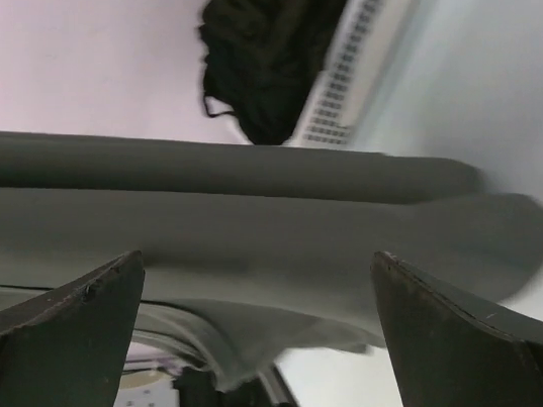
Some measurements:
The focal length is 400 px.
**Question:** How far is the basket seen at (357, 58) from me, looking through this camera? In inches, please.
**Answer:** Close to 17.5 inches.

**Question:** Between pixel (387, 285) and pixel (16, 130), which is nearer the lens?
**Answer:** That's pixel (387, 285).

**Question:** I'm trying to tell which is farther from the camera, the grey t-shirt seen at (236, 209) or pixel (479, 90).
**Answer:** Pixel (479, 90) is further away.

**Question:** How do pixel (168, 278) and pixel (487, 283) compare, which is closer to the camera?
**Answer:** Pretty sure it's pixel (168, 278).

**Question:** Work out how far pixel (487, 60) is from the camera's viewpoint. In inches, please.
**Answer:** About 14.7 inches.

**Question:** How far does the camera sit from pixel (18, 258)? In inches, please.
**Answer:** It's roughly 6.0 inches from the lens.

